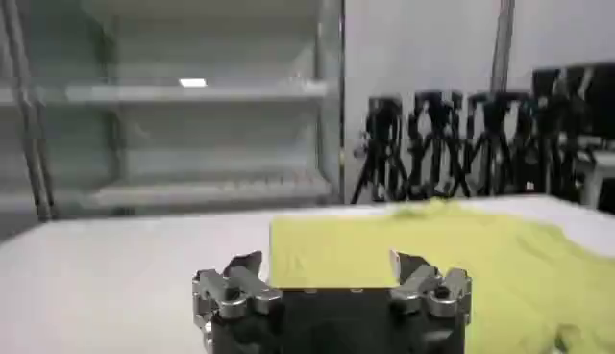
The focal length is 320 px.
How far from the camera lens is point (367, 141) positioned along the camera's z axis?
1.45 metres

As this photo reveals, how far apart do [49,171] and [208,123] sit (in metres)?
0.64

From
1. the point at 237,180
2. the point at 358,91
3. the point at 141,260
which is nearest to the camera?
the point at 141,260

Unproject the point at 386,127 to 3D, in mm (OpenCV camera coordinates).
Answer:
(320, -219, 1296)

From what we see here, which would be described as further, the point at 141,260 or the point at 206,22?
the point at 206,22

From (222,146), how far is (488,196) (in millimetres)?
1261

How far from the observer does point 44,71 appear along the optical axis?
1.00 meters

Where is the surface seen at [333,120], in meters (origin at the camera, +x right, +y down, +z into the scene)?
(0.093, -0.221, 1.161)

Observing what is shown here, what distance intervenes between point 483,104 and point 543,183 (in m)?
0.45

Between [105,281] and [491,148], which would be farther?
[491,148]

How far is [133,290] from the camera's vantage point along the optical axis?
16.81 inches

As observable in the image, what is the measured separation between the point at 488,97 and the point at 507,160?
11.95 inches

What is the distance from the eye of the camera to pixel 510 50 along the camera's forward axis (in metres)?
1.82

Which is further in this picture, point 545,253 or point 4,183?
point 4,183

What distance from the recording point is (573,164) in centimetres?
133.2

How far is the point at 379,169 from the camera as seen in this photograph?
4.386 feet

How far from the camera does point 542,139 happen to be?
1.44m

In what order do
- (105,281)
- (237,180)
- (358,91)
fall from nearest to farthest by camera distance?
(105,281) < (237,180) < (358,91)

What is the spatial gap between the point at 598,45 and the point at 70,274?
269.0cm

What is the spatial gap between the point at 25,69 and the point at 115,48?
0.52m

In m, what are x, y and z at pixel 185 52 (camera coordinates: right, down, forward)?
(-0.555, -0.582, 1.429)

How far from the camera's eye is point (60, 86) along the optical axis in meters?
1.08

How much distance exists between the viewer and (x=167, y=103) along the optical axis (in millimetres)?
1430
